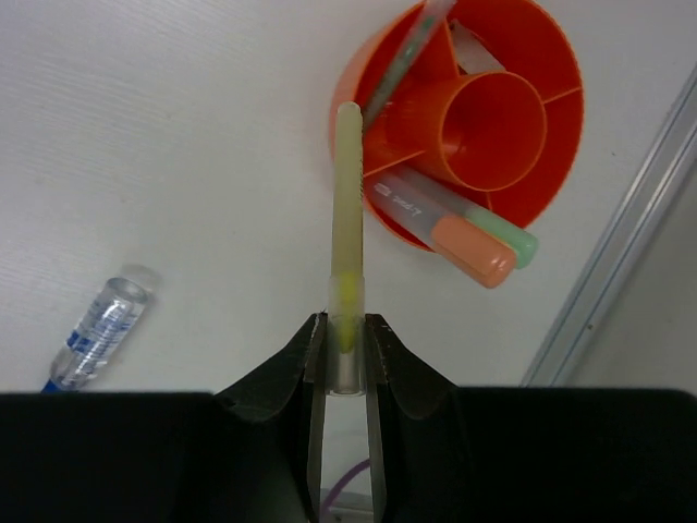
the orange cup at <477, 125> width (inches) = 3.0
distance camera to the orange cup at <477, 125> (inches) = 10.9
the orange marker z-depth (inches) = 8.6
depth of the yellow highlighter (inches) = 5.2
